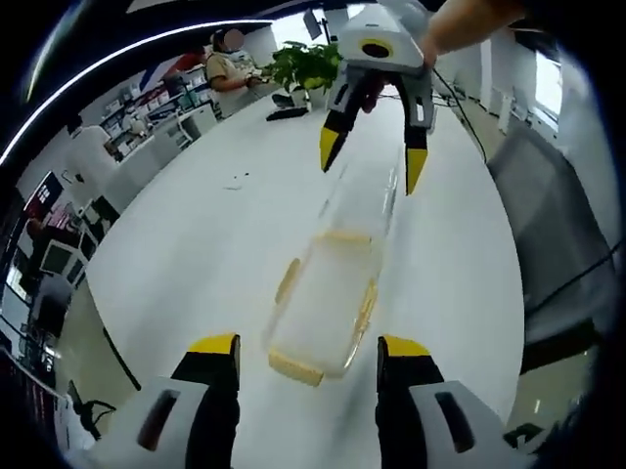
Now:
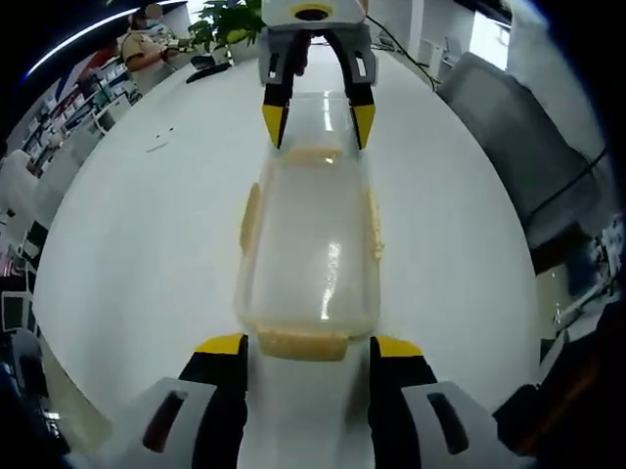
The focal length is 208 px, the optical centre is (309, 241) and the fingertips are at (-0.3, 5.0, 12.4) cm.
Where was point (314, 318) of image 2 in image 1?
[311, 356]
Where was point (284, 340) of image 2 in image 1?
[286, 364]
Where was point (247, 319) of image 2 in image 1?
[268, 346]
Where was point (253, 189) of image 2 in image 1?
[295, 260]
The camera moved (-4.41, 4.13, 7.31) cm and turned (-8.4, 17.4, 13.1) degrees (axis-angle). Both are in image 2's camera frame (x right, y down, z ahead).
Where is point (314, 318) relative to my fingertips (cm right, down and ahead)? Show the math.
In image 1: (311, 356)
Lens distortion: too large to triangulate
Estimated depth ≈ 14.8 cm
Right of the camera ≈ 0.3 cm
Down from the camera ≈ 5.7 cm
From the fingertips = (right, down, depth) − fingertips = (0.3, 5.7, 14.8) − (-0.3, 5.0, 12.4) = (0.6, 0.7, 2.4) cm
Between the fingers? no
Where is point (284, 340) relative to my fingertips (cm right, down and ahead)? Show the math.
In image 1: (286, 364)
Lens distortion: too large to triangulate
Estimated depth ≈ 13.0 cm
Right of the camera ≈ -1.7 cm
Down from the camera ≈ 6.7 cm
From the fingertips = (right, down, depth) − fingertips = (-1.7, 6.7, 13.0) − (-0.3, 5.0, 12.4) = (-1.4, 1.7, 0.6) cm
Between the fingers? maybe
